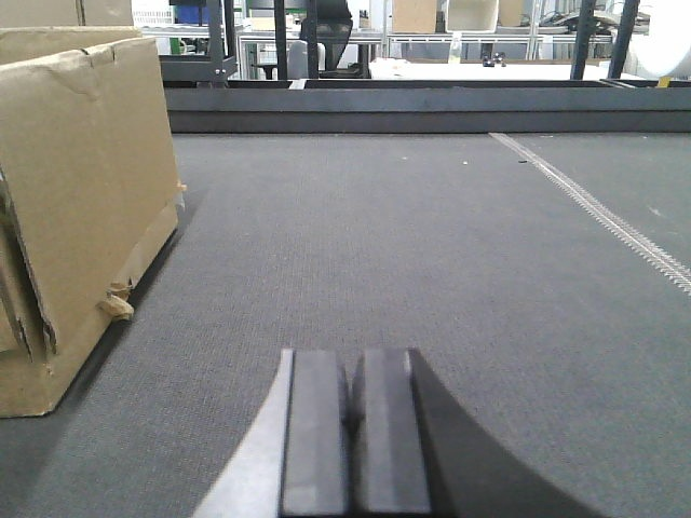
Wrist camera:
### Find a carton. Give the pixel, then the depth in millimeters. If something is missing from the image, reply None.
(80, 206), 333mm

